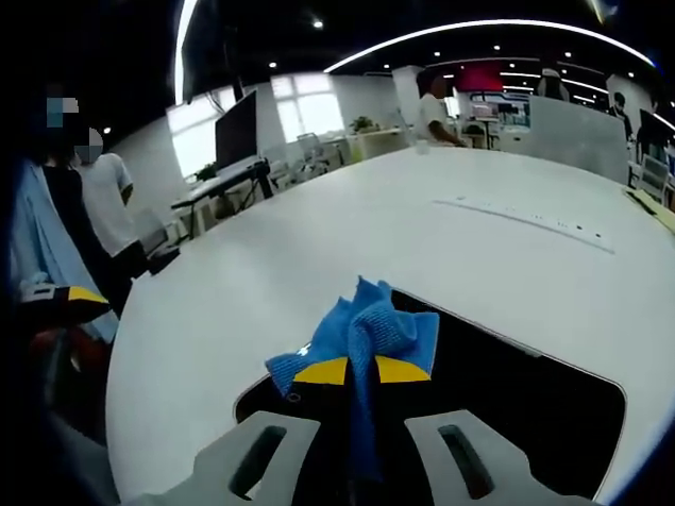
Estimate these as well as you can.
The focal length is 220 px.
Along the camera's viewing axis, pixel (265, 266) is 28.4 centimeters out.
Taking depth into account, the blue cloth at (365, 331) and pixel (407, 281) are 9.3 centimeters apart.
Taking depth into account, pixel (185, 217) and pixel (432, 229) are 274.4 centimeters apart.
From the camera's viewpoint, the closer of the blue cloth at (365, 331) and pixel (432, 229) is the blue cloth at (365, 331).
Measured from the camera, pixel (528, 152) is 151.3 centimeters away.
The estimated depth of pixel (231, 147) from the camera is 68.8 centimeters.
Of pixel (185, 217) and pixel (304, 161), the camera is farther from pixel (304, 161).
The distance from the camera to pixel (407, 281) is 19.3 centimeters.
